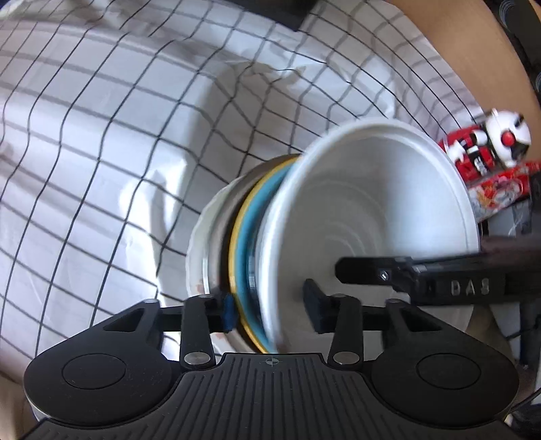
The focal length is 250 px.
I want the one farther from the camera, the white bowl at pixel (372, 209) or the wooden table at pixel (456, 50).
the wooden table
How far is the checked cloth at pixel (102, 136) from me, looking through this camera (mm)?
142 millimetres
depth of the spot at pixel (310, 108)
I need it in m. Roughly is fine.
0.26 metres
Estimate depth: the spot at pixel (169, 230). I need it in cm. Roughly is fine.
16 centimetres
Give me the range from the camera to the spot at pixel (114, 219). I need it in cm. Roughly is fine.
15 centimetres
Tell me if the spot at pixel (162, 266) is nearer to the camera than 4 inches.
no
